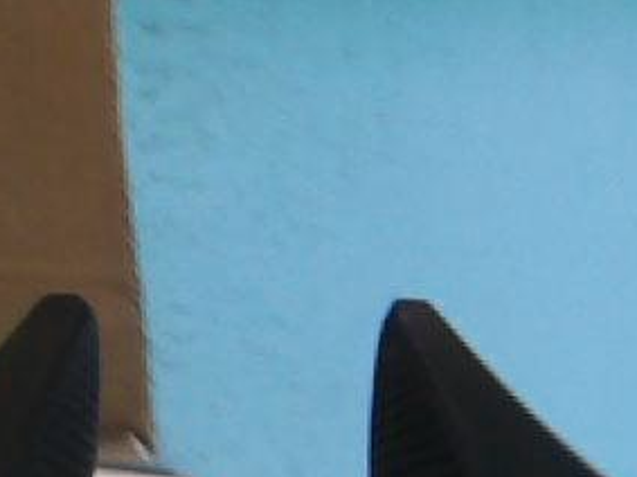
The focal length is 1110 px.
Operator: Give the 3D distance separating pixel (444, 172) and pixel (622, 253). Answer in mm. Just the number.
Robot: 93
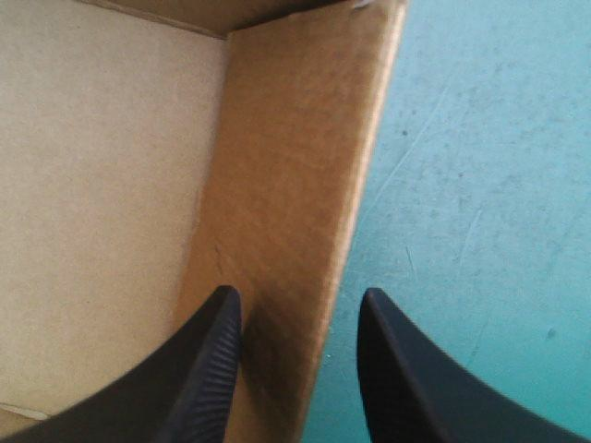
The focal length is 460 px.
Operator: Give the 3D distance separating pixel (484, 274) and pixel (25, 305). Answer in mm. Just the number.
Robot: 201
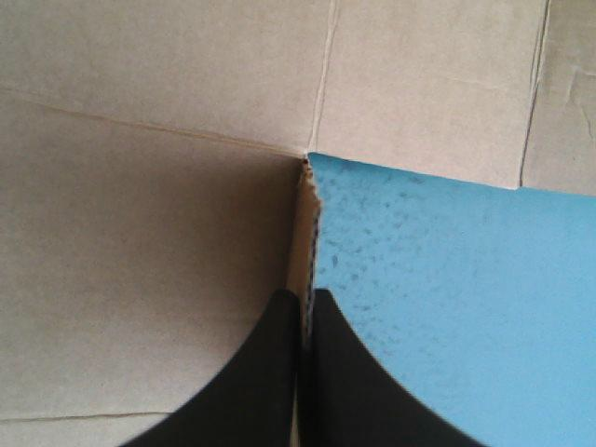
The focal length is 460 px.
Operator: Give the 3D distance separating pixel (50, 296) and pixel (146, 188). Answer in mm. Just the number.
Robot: 50
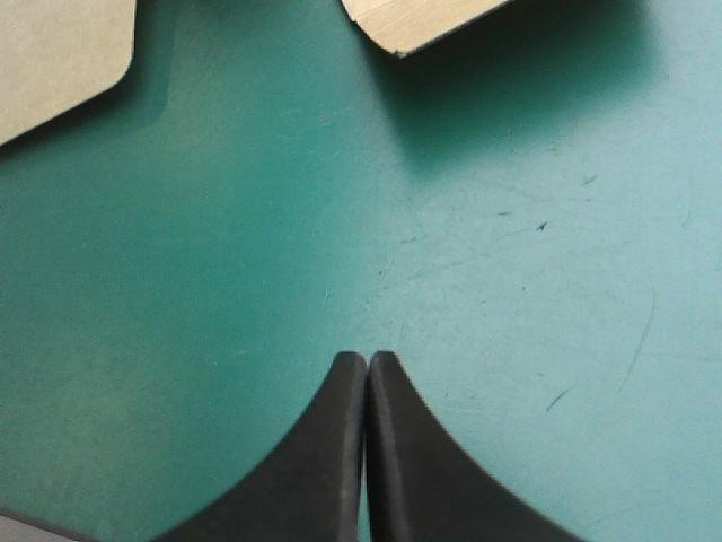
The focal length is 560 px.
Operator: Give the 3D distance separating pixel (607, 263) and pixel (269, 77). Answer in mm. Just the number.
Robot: 211
